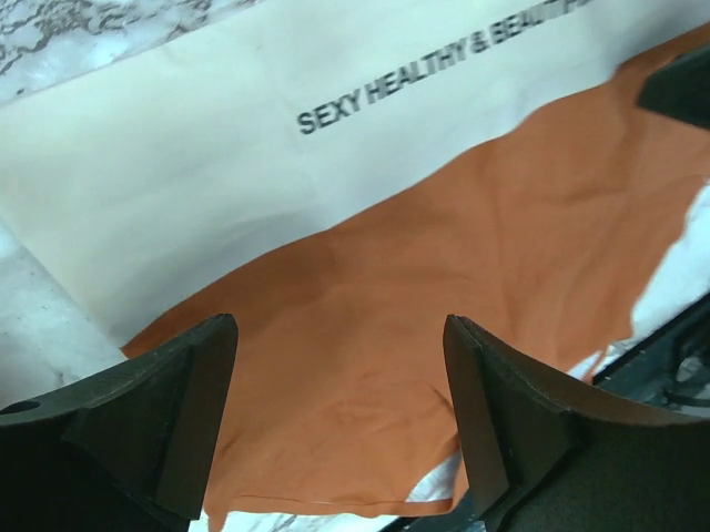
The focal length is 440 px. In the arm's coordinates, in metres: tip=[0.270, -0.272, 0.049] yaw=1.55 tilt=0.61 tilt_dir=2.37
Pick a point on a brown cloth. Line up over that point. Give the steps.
Brown cloth: at (538, 235)
Where the gripper would land: (306, 286)
Gap right in the image ≈ 0.122 m
Gap up in the image ≈ 0.005 m
Image right, in the arm's axes = (cos(yaw), sin(yaw)) = (cos(1.55), sin(1.55)) = (0.021, 1.000)
Image up, in the arm's axes = (-sin(yaw), cos(yaw)) = (-1.000, 0.021)
Move = gap right × image right + gap up × image up = 0.122 × (0.021, 1.000) + 0.005 × (-1.000, 0.021) = (-0.002, 0.122) m
Target = tip + move = (0.270, -0.272) + (-0.002, 0.122) = (0.268, -0.150) m
Length of the move = √((-0.002)² + 0.122²) = 0.122 m
Lined up already (within 0.02 m)? 0.122 ≥ 0.02, so no
